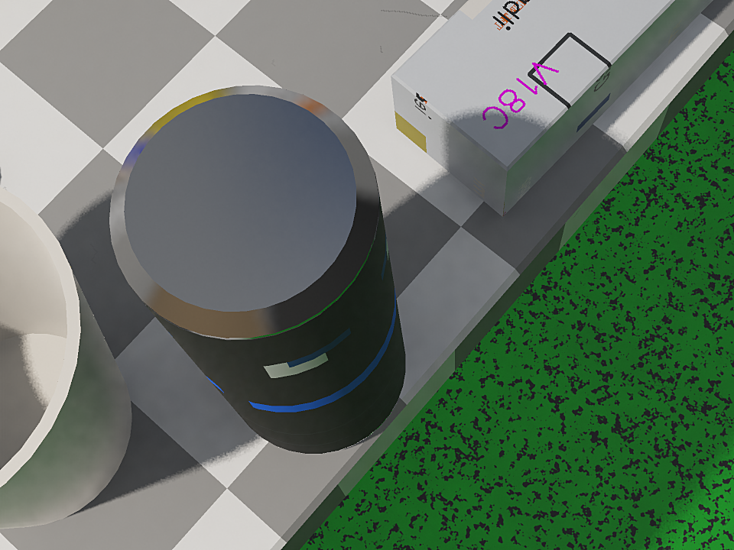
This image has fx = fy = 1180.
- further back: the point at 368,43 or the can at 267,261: The point at 368,43.
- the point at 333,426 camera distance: 12.2 in.
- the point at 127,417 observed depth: 13.5 in.
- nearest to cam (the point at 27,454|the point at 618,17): The point at 27,454.
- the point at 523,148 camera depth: 13.1 in.
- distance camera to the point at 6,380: 14.0 in.
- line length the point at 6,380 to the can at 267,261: 6.4 in.
